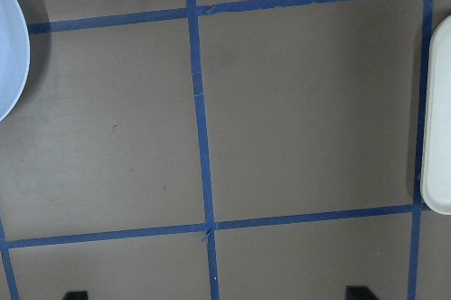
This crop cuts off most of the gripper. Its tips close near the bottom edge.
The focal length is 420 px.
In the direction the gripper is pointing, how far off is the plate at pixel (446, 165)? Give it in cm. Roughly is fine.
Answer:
I'd say 31 centimetres.
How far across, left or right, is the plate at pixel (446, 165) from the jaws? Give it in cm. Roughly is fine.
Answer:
That's 28 centimetres to the right.
